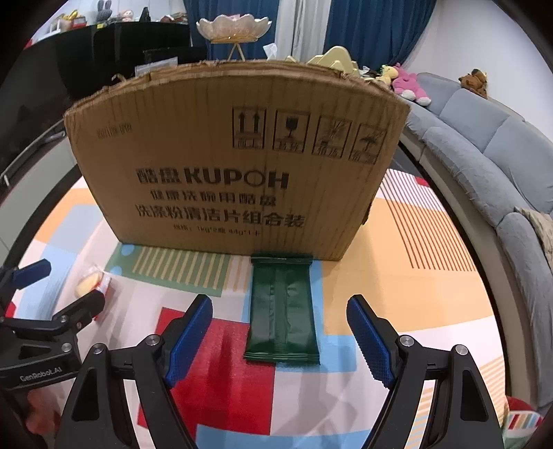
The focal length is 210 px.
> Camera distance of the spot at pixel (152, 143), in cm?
10.0 centimeters
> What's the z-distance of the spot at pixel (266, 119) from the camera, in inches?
3.7 inches
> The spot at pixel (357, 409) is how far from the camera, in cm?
11.0 centimeters
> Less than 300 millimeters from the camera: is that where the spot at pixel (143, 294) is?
yes
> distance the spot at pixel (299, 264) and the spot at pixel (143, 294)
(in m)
0.142 meters
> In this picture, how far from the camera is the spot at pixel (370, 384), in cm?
12.3 centimeters
